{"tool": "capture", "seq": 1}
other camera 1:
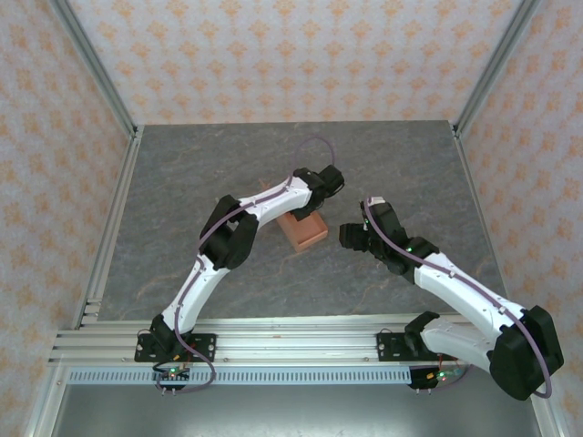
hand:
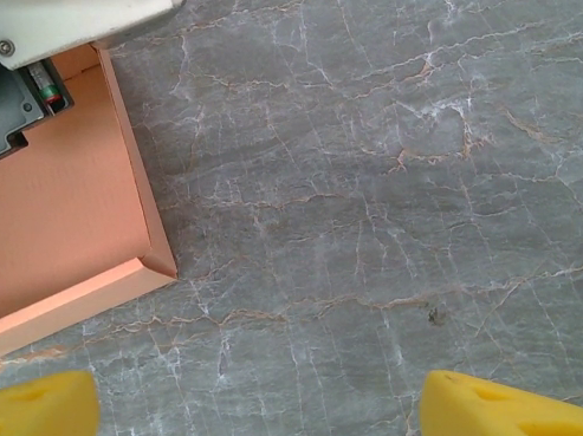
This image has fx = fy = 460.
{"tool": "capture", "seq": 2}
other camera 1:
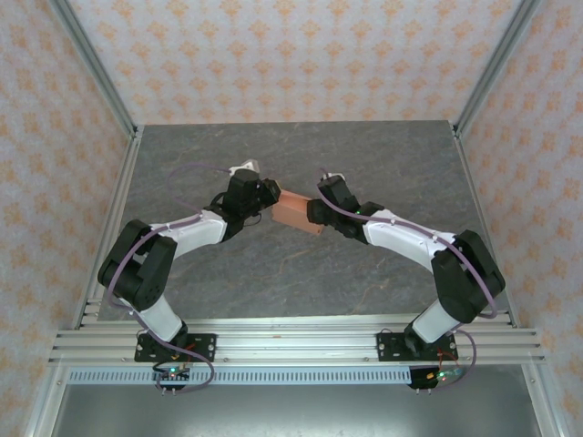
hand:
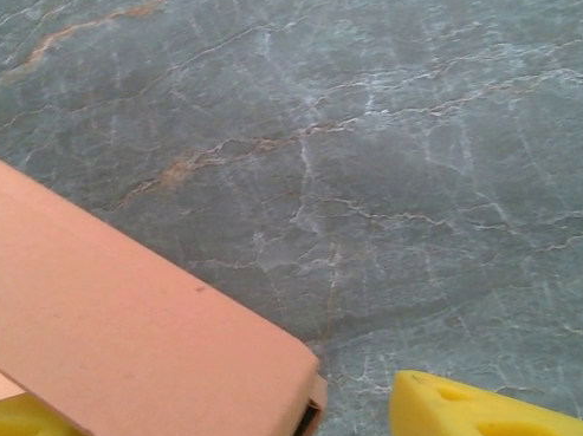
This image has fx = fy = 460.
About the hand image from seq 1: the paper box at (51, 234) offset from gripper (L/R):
Left: 11.1 cm.
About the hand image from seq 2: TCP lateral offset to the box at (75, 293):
Left: 3.0 cm.
